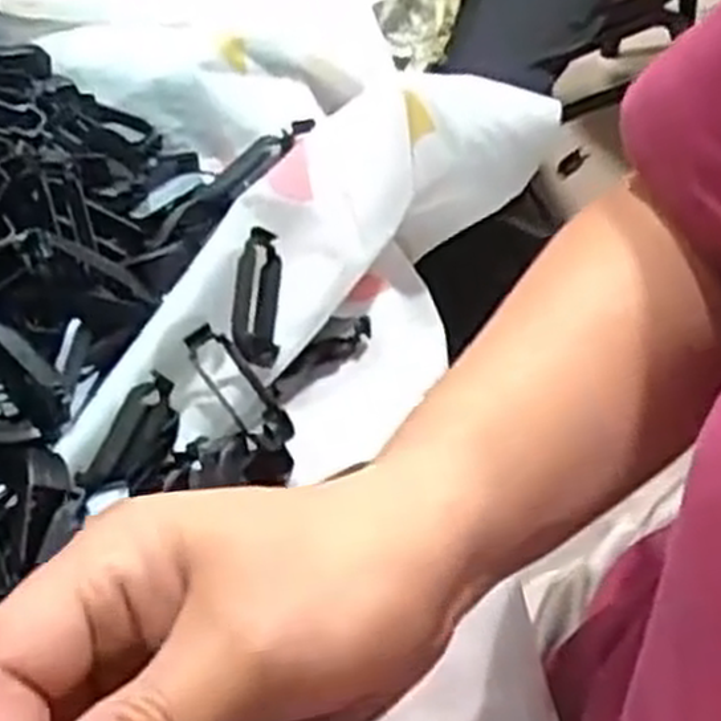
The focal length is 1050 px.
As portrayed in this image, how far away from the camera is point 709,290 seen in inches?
13.23

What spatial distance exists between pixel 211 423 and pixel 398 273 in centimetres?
12.2

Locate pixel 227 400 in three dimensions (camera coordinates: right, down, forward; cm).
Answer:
(-5.4, 1.6, 41.8)

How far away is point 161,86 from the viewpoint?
1.696 ft

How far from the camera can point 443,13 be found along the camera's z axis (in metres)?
0.725

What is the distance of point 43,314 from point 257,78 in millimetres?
178

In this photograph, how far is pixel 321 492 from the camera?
0.791ft

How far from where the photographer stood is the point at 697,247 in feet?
1.088

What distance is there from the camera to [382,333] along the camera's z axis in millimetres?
467

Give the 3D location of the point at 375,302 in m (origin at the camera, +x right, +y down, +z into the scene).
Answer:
(0.006, -0.026, 0.477)

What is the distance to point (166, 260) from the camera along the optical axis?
0.432 metres

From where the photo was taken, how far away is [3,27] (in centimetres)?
53.9

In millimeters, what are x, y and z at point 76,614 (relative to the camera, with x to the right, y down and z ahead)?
(-56, 50, 202)

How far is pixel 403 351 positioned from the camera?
0.466 m
